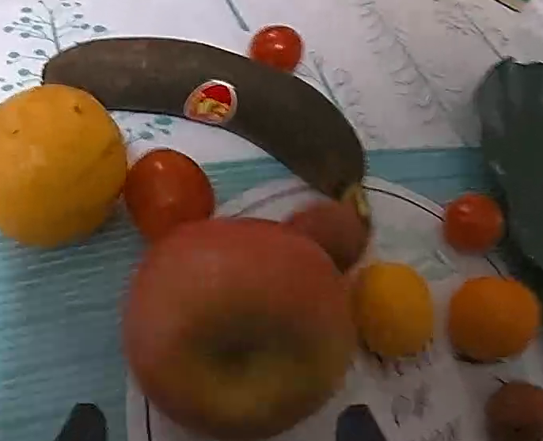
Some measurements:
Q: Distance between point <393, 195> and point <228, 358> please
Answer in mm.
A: Around 143 mm.
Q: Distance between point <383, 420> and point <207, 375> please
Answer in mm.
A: Around 91 mm.
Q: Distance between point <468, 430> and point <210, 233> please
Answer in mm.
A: Around 143 mm.
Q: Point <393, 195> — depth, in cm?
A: Depth: 23.1 cm.
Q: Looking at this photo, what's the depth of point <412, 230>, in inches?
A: I'd say 8.8 in.
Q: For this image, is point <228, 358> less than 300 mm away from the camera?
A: yes
